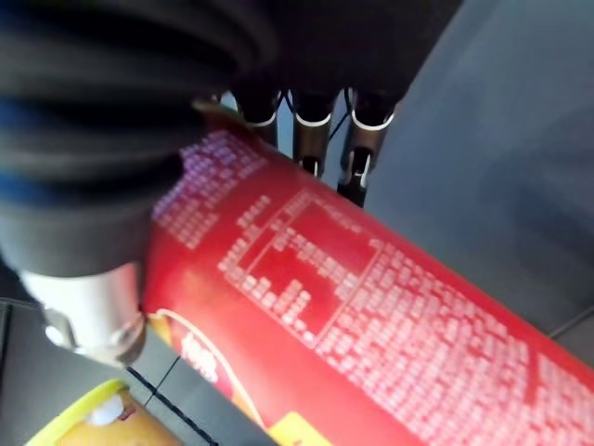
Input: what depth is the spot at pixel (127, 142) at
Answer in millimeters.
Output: 45
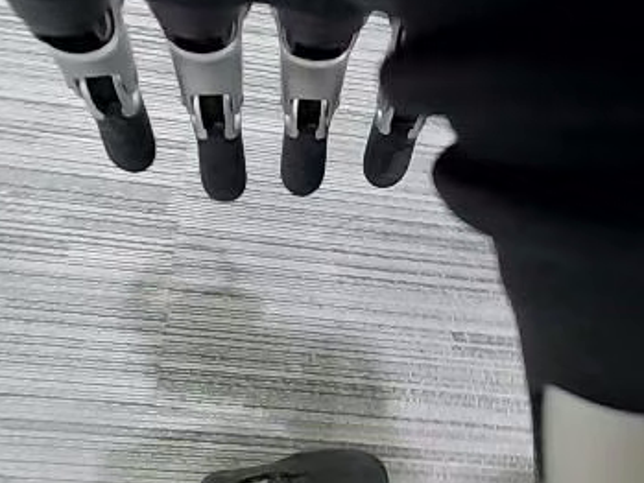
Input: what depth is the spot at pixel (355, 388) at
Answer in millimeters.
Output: 554
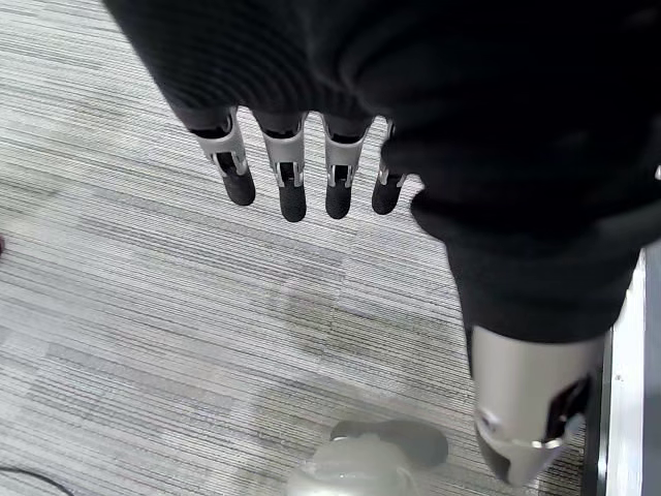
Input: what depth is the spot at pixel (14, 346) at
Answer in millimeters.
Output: 529
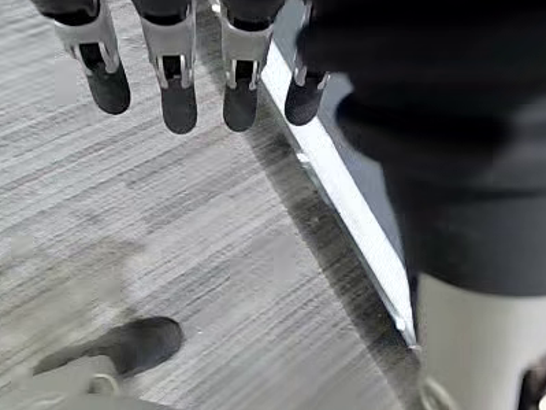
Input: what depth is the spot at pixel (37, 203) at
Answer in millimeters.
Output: 518
